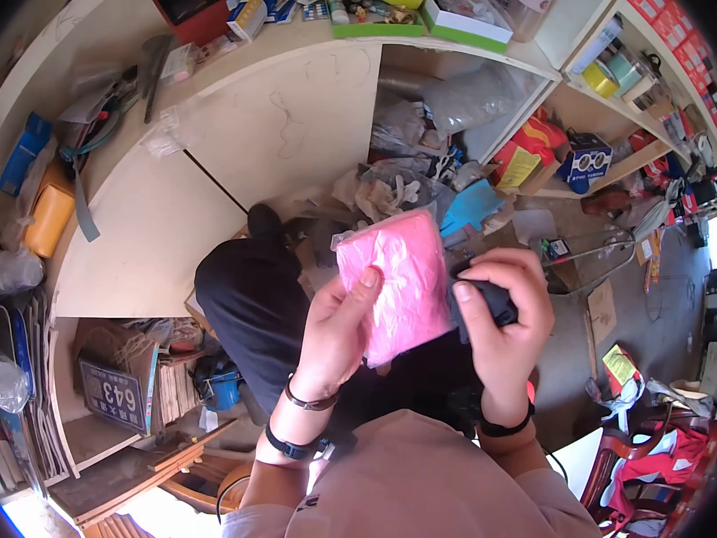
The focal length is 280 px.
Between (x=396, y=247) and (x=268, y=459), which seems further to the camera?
(x=268, y=459)

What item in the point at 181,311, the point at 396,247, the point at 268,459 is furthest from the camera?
the point at 181,311

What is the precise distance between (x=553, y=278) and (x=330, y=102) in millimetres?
1289

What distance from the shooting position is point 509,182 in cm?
106.0

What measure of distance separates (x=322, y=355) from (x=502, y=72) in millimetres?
840

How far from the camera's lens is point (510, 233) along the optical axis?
1190 mm

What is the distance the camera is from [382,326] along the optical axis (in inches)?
9.50

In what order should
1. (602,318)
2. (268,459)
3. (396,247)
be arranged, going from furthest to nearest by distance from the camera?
1. (602,318)
2. (268,459)
3. (396,247)

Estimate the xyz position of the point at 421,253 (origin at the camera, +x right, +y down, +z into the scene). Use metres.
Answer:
(0.050, -0.013, 0.218)

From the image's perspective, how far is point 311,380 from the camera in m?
0.231

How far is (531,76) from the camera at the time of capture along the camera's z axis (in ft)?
1.503

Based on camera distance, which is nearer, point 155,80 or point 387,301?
point 387,301

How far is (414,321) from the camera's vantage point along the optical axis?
9.45 inches

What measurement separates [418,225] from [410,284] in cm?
4.9

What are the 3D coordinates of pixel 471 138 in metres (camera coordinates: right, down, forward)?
(0.405, -0.467, 0.852)

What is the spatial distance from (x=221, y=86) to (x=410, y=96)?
0.601 m

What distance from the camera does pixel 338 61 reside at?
0.399 meters

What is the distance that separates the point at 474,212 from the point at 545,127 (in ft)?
1.345

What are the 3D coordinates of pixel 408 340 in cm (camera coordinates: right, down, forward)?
(4.7, 6.6, 24.9)

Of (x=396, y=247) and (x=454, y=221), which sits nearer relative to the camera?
(x=396, y=247)

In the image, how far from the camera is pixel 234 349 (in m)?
0.374

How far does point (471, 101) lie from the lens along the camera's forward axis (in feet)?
2.007

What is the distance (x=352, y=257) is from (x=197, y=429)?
134.9 cm
